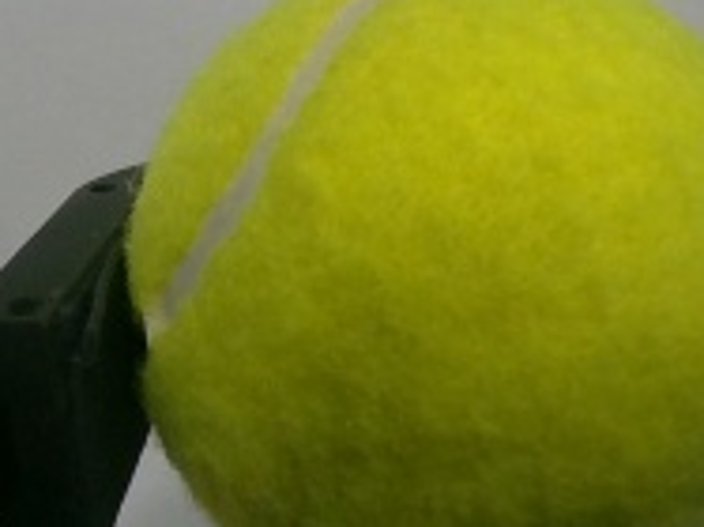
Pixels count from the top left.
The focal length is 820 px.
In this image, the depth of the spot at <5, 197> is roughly 21.9cm.
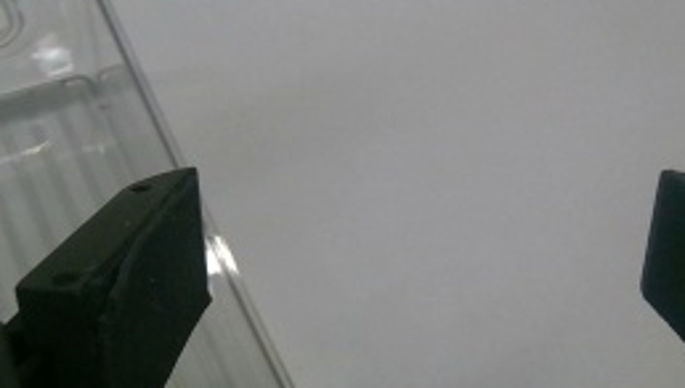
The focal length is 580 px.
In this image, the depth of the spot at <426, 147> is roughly 26.2cm.
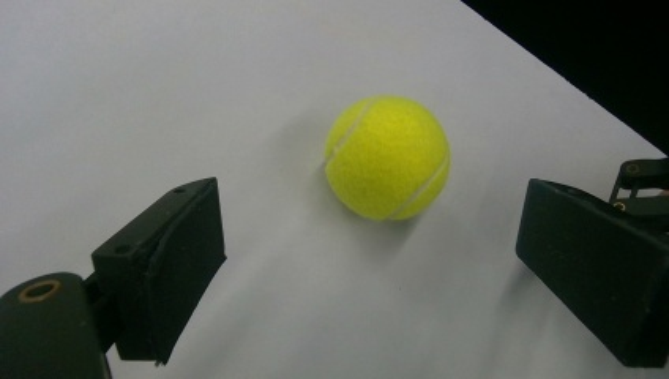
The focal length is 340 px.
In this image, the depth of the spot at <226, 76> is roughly 21.7cm.
